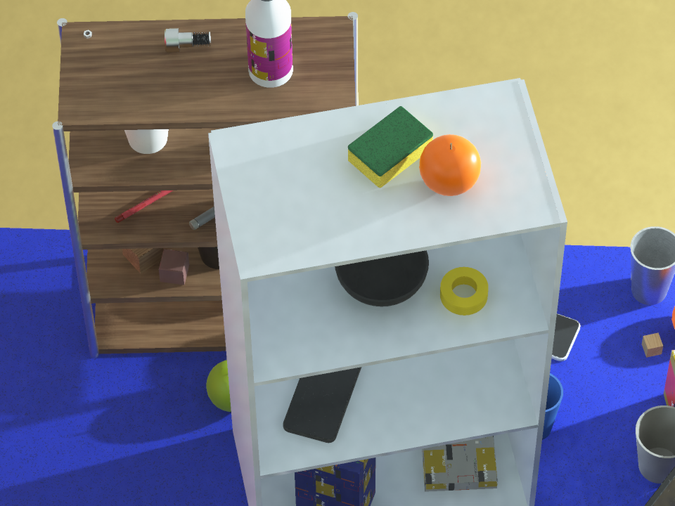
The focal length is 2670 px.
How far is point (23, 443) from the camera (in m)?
3.816
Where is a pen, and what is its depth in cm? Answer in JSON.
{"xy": [141, 205], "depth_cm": 367.7}
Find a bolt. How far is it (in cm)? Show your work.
Location: (183, 39)
Endpoints: (164, 41), (210, 37)
Apparent size = sqrt((210 - 164)^2 + (41 - 37)^2) = 46 px
Physical size: about 5.9 cm
Distance from the camera = focal length * physical size / apparent size = 2670 * 5.9 / 46 = 342.5 cm
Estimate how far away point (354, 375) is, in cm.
357.5
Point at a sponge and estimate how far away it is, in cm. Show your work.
Location: (389, 146)
Endpoints: (359, 170), (420, 123)
Apparent size = sqrt((420 - 359)^2 + (170 - 123)^2) = 77 px
Physical size: about 9.4 cm
Distance from the camera = focal length * physical size / apparent size = 2670 * 9.4 / 77 = 325.9 cm
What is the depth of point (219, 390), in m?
3.792
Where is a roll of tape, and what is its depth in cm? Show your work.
Location: (459, 302)
Endpoints: (464, 267), (464, 315)
Apparent size = 315 - 267 = 48 px
Physical size: about 6.4 cm
Distance from the camera = focal length * physical size / apparent size = 2670 * 6.4 / 48 = 356.0 cm
